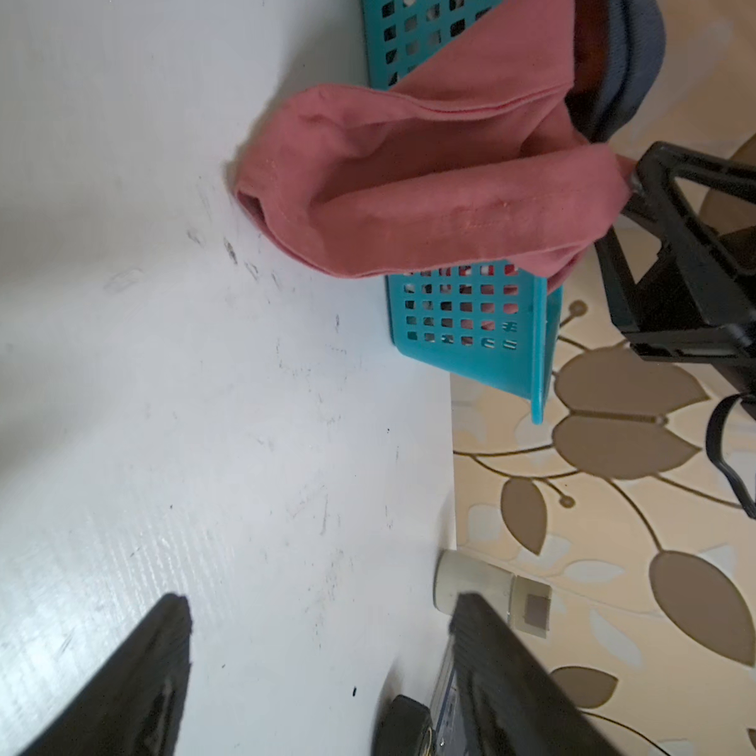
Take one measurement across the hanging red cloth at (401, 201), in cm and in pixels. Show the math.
True size ≈ 14.5 cm
Endpoints: (287, 253), (572, 125)
Apparent size = √((572 - 287)² + (253 - 125)²) = 312 px
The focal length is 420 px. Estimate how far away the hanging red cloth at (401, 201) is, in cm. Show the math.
Distance from the camera = focal length × true size / apparent size = 420 × 14.5 / 312 = 19.5 cm
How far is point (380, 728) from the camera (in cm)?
33.3
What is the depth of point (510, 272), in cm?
24.4
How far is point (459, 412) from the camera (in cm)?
56.4
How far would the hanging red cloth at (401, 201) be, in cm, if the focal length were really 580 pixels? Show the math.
Distance from the camera = focal length × true size / apparent size = 580 × 14.5 / 312 = 27.0 cm
